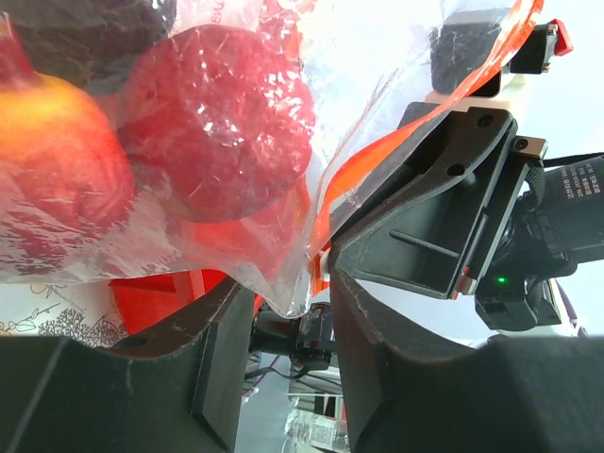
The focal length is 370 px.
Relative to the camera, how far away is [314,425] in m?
0.811

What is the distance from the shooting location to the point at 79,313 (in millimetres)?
234

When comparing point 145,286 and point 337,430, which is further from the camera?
point 337,430

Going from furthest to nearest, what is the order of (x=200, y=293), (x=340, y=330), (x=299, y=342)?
1. (x=299, y=342)
2. (x=200, y=293)
3. (x=340, y=330)

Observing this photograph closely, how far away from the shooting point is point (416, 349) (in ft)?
0.222

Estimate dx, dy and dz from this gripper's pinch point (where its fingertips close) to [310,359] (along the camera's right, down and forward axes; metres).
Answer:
(0.023, 0.153, 0.340)

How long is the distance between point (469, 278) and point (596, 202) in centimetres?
9.6

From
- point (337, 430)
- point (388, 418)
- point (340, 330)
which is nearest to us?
point (388, 418)

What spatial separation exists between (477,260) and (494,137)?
6.3cm

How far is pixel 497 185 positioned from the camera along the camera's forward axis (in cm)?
19.7

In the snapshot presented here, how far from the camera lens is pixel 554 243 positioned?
232 millimetres

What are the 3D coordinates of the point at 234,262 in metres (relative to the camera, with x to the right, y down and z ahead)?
(-0.020, 0.011, 0.123)

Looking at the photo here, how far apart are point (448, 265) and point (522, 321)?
0.508 ft

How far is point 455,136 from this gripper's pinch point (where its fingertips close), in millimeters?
111

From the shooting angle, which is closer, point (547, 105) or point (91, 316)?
point (91, 316)

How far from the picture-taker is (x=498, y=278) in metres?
0.283

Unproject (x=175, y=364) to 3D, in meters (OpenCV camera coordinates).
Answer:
(-0.018, 0.020, 0.056)

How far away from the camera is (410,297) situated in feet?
2.536

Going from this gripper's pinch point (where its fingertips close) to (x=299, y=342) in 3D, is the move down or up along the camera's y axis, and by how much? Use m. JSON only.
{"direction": "down", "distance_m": 0.133}

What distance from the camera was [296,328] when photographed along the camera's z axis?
526 millimetres

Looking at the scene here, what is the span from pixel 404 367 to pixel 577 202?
22.7 cm

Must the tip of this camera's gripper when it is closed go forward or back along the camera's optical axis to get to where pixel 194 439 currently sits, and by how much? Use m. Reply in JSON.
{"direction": "back", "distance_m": 0.078}

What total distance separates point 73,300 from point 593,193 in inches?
12.56

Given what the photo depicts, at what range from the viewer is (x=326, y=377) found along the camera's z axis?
0.815 meters

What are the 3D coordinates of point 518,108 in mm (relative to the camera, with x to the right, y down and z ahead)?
(125, -68, 204)

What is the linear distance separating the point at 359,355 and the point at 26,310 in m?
0.199

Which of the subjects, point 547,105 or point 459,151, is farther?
point 547,105
